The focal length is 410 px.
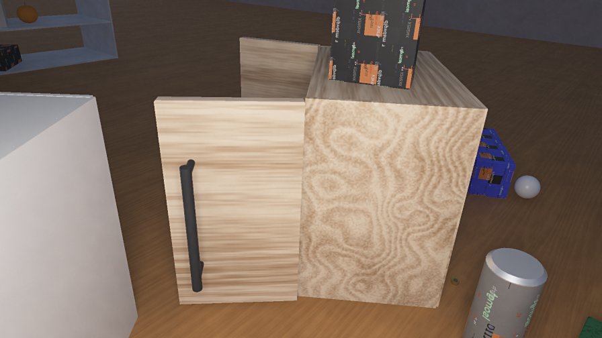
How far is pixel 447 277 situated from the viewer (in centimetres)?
56.4

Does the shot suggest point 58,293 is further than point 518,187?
No

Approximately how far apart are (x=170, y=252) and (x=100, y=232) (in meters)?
0.218

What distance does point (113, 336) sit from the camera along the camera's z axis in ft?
1.367

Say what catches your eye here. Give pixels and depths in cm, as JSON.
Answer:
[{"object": "box", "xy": [491, 167], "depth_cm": 74.4}, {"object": "ball", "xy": [527, 186], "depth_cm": 74.5}]

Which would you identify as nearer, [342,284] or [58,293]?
[58,293]

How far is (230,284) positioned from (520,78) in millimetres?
1548

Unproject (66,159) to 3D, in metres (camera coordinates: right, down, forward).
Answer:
(-0.182, -0.008, 0.320)

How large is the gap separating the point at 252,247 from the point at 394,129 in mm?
206

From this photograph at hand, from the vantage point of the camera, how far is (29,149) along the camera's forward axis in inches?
10.86

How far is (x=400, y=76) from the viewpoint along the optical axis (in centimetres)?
44.7

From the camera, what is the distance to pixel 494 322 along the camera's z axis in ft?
1.291

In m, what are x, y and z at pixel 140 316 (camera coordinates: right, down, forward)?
(-0.188, 0.174, 0.484)

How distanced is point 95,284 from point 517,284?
38.0cm

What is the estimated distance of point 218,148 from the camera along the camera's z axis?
1.350 ft

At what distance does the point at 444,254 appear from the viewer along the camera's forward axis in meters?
0.476

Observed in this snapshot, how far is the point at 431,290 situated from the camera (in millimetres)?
501

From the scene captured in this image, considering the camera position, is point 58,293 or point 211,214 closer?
point 58,293
